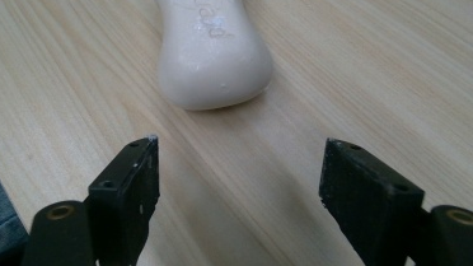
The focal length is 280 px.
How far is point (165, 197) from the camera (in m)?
0.12
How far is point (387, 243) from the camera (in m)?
0.07
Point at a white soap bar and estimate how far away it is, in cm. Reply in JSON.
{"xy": [214, 68], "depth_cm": 11.1}
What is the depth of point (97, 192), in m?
0.06
